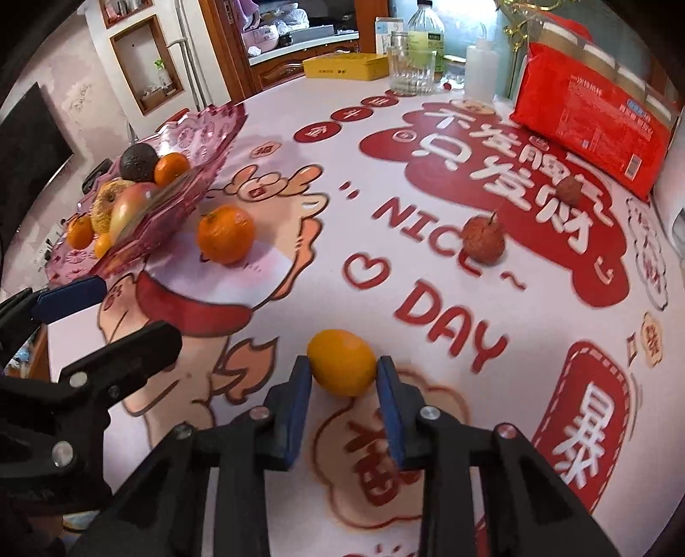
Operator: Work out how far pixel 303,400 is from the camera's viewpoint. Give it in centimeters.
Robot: 9.8 cm
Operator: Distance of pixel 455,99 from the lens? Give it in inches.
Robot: 12.8 in
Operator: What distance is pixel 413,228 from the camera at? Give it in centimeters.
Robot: 18.6 cm
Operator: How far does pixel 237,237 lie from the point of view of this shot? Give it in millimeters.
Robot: 168 mm
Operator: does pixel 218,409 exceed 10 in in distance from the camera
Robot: nope
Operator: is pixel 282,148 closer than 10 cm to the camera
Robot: nope
